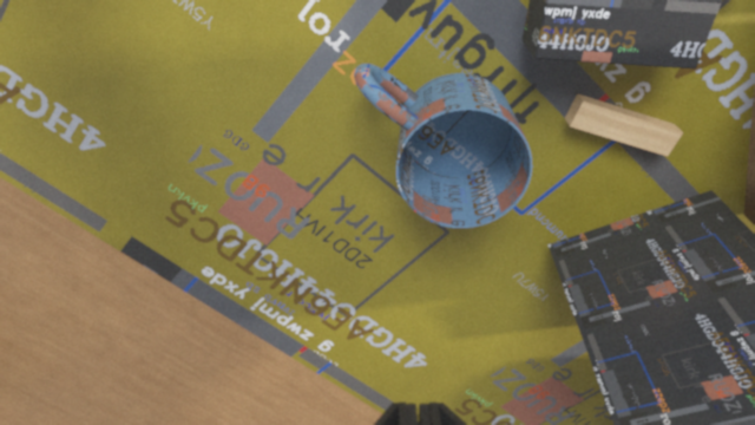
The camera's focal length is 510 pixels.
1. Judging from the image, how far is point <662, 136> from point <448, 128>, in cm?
13.1
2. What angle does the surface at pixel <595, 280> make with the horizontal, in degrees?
90
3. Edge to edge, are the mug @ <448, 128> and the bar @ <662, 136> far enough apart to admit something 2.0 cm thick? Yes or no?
yes
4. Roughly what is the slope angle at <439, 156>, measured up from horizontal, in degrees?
0
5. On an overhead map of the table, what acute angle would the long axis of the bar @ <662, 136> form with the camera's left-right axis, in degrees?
16
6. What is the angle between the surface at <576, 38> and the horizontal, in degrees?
0
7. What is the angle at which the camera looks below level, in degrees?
58
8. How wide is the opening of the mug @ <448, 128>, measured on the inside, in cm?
7.3
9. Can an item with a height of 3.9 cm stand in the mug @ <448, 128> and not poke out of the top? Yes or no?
yes
